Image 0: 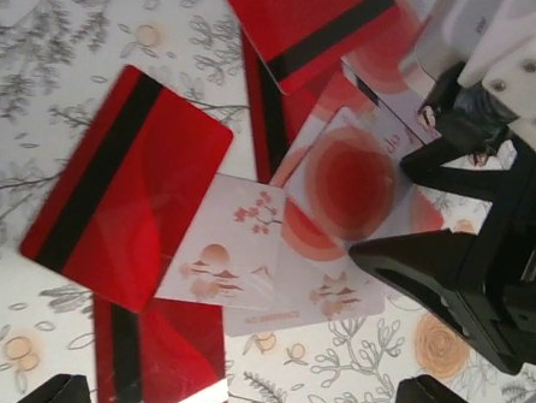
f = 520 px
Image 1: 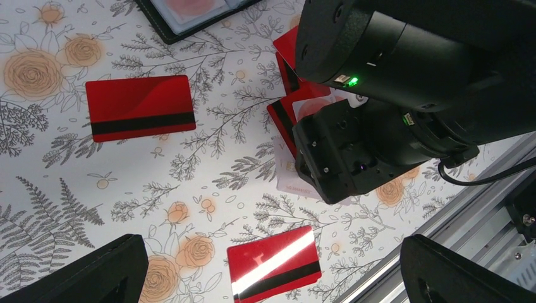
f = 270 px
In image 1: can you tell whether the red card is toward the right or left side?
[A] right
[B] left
B
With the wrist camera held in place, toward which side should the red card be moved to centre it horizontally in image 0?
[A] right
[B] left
A
